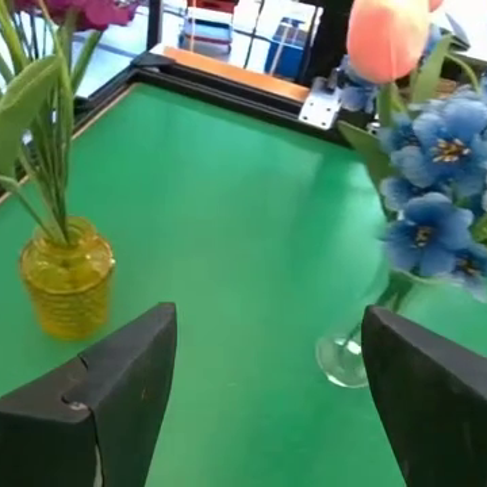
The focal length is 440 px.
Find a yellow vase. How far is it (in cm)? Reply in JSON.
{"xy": [65, 271], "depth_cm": 33.3}
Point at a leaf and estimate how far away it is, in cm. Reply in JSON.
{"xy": [30, 88], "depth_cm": 17.7}
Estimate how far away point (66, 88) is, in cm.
28.8
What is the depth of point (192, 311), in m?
0.43
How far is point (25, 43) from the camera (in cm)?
26.8
